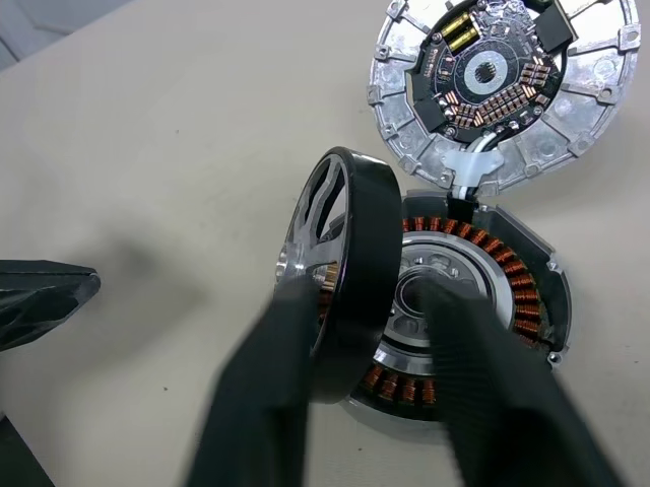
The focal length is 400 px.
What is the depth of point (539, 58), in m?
0.142
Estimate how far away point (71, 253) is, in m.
0.231
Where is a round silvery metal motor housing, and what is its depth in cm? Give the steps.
Pixel: (526, 78)
Opposite edges: (368, 98), (622, 98)
Size in the image = 622 - 368 = 254 px
Physical size ≈ 8.9 cm
Depth = focal length · physical size / size in the image = 400 · 8.9 / 254 = 14.0 cm
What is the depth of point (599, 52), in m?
0.131
